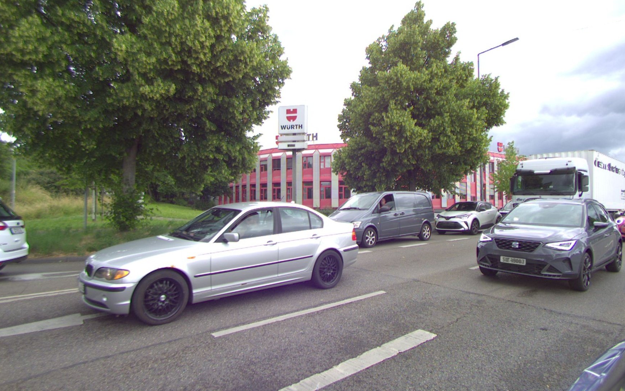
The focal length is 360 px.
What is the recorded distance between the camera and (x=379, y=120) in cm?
1782

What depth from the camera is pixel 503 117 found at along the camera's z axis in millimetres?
19109

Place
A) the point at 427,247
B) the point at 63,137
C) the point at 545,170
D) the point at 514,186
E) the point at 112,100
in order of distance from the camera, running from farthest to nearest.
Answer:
1. the point at 514,186
2. the point at 545,170
3. the point at 63,137
4. the point at 427,247
5. the point at 112,100

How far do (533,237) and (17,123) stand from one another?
43.6ft

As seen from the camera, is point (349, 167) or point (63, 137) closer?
point (63, 137)

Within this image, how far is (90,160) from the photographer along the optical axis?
453 inches

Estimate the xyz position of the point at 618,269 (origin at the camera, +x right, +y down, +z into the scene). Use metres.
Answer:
(6.47, 1.50, 7.62)

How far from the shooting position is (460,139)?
1755cm

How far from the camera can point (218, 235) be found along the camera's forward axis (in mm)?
4947

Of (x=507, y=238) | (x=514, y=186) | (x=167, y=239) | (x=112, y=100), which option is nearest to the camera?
(x=167, y=239)

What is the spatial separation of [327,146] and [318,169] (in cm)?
275

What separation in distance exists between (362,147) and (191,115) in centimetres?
1159

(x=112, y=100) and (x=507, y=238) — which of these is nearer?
(x=507, y=238)

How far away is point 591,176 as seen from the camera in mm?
14209

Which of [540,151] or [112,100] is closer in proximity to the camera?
[112,100]

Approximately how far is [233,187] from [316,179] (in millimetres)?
14997

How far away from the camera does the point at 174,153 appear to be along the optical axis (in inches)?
470

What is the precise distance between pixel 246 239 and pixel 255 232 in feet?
1.14

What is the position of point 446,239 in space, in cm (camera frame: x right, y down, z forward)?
(489, 154, 1306)

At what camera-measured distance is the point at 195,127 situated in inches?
459

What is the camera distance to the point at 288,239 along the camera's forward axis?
5500mm

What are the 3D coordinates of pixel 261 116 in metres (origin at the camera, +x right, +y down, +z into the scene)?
(-1.78, -2.65, 12.37)

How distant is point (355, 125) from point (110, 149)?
14.2 metres
